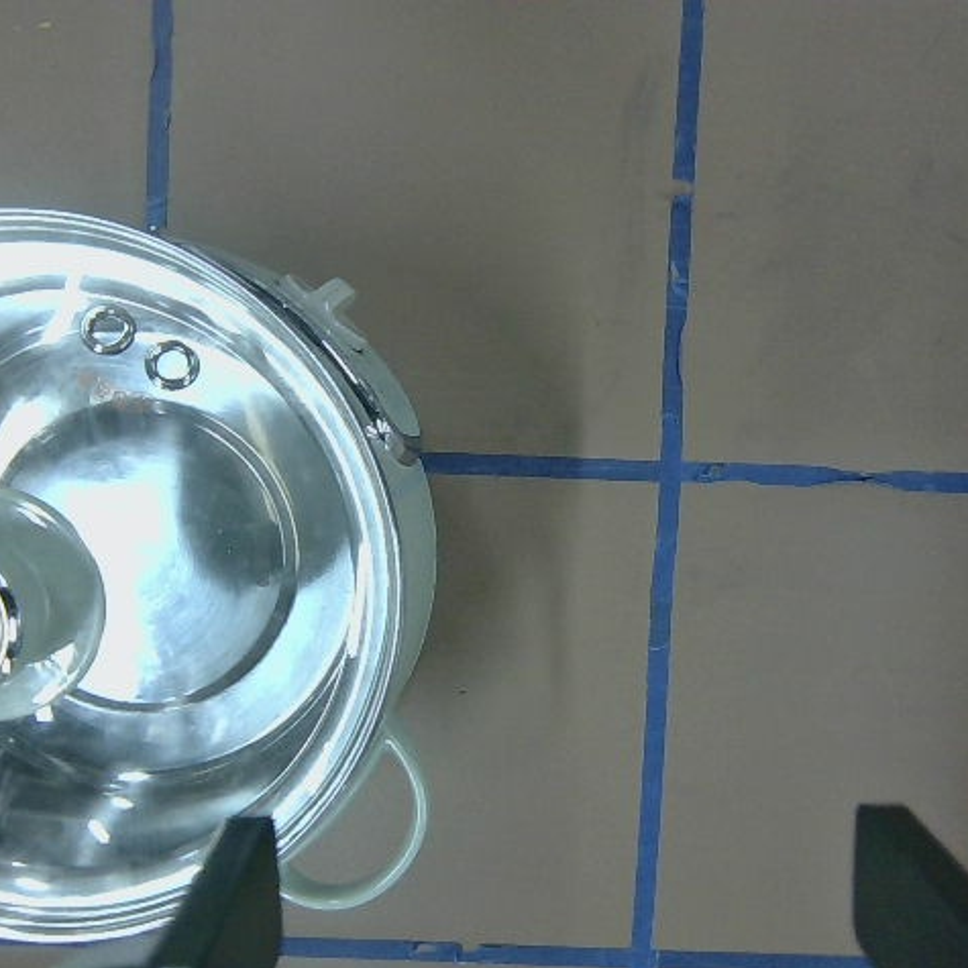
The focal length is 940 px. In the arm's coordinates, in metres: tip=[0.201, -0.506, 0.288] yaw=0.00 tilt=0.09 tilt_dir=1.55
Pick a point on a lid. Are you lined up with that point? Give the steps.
Lid: pixel (70, 361)
Where the gripper would land: (517, 611)
Offset right in the picture ≈ -0.176 m
Offset up in the picture ≈ 0.112 m
Picture right, in the arm's axes = (cos(yaw), sin(yaw)) = (cos(0.00), sin(0.00)) = (1.000, 0.000)
Picture up, in the arm's axes = (-sin(yaw), cos(yaw)) = (0.000, 1.000)
Move = offset right × picture right + offset up × picture up = -0.176 × (1.000, 0.000) + 0.112 × (0.000, 1.000) = (-0.176, 0.112) m
New position = tip + move = (0.201, -0.506) + (-0.176, 0.112) = (0.025, -0.394) m
Length of the move = √((-0.176)² + 0.112²) = 0.209 m
Lined up (within 0.02 m)? 0.209 ≥ 0.02, so no
